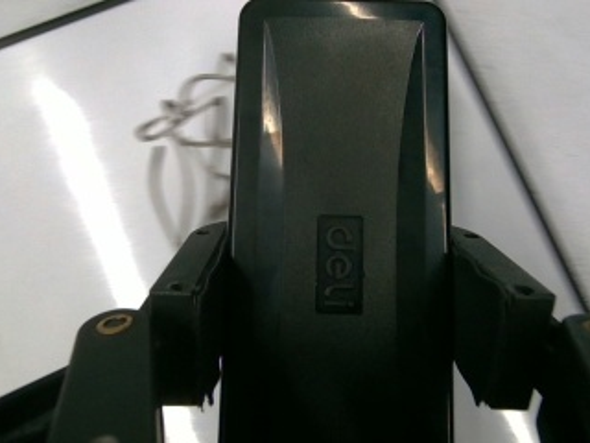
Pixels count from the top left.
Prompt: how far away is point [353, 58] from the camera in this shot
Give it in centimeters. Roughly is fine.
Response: 8 cm.

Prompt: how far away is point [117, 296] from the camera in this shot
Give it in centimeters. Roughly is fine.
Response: 11 cm.

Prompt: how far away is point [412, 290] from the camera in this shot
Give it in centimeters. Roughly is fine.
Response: 8 cm.

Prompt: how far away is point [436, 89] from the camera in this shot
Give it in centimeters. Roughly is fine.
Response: 8 cm.

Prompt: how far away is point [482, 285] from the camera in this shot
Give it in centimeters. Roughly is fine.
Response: 7 cm.

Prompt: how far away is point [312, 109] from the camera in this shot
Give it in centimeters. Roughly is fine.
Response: 8 cm.

